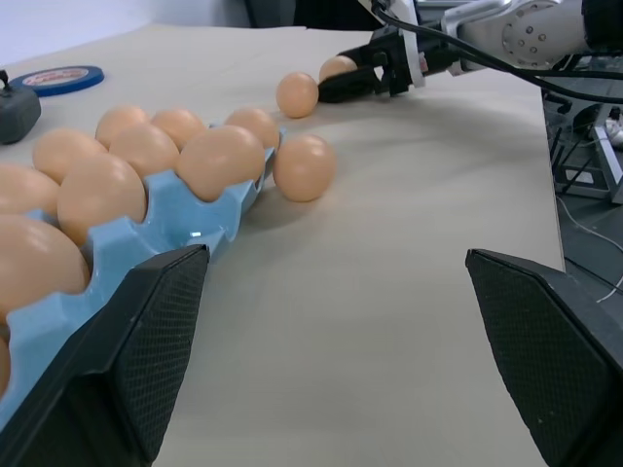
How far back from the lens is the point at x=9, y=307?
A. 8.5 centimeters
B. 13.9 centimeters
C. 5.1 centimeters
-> B
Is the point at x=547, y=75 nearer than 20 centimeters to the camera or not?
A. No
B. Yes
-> A
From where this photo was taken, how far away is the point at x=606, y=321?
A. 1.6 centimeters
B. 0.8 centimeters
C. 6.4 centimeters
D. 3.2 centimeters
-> C
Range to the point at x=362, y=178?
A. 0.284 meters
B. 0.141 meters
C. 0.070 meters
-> A
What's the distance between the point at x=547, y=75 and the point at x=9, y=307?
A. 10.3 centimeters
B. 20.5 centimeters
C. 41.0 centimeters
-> C
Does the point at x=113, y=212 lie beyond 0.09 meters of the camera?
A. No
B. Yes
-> B
